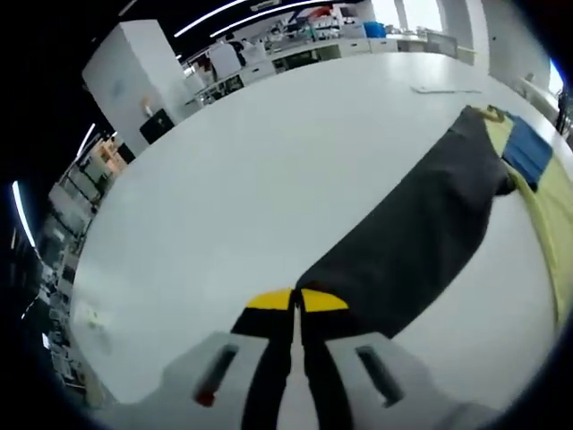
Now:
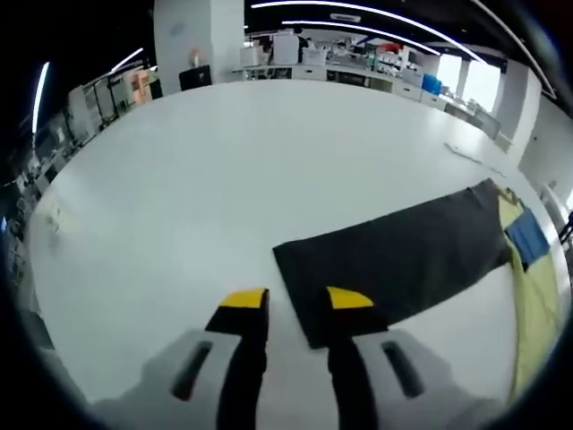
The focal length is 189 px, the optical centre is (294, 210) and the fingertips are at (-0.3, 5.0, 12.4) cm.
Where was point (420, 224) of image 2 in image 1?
[417, 194]
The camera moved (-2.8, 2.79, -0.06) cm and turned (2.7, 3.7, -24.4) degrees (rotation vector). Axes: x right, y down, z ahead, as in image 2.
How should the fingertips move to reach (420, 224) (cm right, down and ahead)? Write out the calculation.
In image 1: (417, 194)
Lens distortion: too large to triangulate
Depth: about 17.5 cm
Right of the camera: about 13.9 cm
Down from the camera: about 1.5 cm
Offset = (right, down, depth) - fingertips = (13.9, 1.5, 17.5) - (-0.3, 5.0, 12.4) = (14.2, -3.5, 5.1) cm
Between the fingers? no
